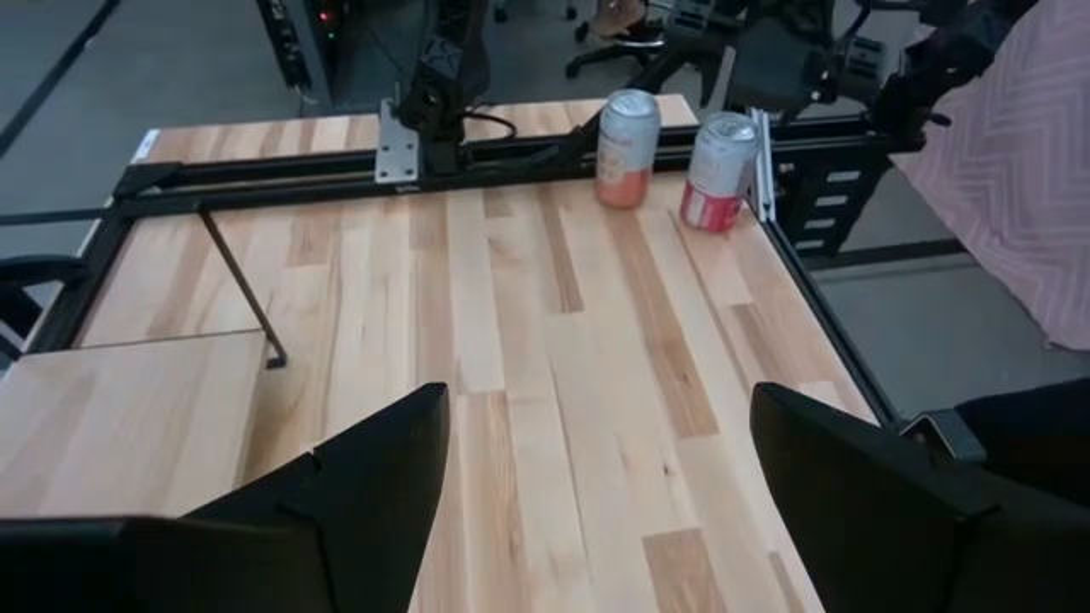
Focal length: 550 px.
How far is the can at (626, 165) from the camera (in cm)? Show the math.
Physical size ≈ 12.9 cm
Opposite edges: (623, 206), (633, 90)
Apparent size = √((633 − 623)² + (206 − 90)²) = 116 px
Distance from the camera = focal length × physical size / apparent size = 550 × 12.9 / 116 = 61.2 cm
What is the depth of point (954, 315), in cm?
174.0
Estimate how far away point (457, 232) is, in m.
0.637
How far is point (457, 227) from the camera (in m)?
0.645
